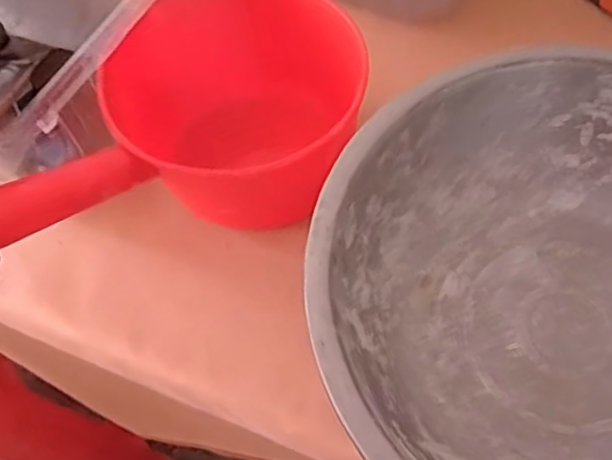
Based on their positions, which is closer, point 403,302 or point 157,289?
point 403,302

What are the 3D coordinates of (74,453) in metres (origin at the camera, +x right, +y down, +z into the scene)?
(-0.289, 0.289, 0.798)

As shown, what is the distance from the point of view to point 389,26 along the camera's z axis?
0.57 m

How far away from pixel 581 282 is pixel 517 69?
162 mm

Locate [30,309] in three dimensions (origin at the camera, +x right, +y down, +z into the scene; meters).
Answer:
(-0.194, 0.060, 0.464)

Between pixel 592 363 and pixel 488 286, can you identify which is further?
pixel 488 286

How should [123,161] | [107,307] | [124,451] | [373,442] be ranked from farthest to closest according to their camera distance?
[124,451] → [107,307] → [123,161] → [373,442]

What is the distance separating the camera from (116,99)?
47.7cm

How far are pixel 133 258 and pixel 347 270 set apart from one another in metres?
0.19

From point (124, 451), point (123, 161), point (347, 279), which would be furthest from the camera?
point (124, 451)

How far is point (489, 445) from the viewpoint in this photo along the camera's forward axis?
35.9 cm

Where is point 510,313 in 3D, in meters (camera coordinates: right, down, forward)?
(0.148, 0.061, 0.402)

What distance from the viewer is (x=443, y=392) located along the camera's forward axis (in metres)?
0.38

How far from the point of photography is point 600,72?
39.5 centimetres

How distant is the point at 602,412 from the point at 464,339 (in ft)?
0.34

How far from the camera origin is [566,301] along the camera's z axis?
402 millimetres

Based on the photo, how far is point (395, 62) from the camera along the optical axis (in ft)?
1.93

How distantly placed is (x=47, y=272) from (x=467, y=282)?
309 millimetres

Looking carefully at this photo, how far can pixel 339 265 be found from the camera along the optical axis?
13.56 inches

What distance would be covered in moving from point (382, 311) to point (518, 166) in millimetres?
165

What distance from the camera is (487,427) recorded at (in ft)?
1.20

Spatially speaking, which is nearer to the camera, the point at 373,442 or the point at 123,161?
the point at 373,442

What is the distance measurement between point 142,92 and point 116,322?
174mm
